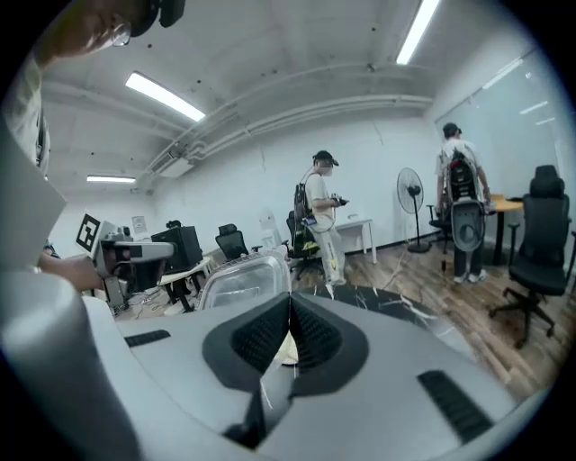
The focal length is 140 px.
Prompt: What's the camera's distance to the spot at pixel (399, 277)?
Response: 4.5 ft

Prompt: If you measured straight from the spot at pixel (292, 156) to the spot at pixel (403, 140) with a ruler, what would you get?
Response: 7.6 ft

Prompt: Please determine how far apart the spot at pixel (369, 138) and the spot at pixel (238, 203) are.
Response: 10.0 ft

Prompt: How much greater is the camera distance to the spot at pixel (238, 203) than to the spot at pixel (249, 129)?
Response: 2.7 ft

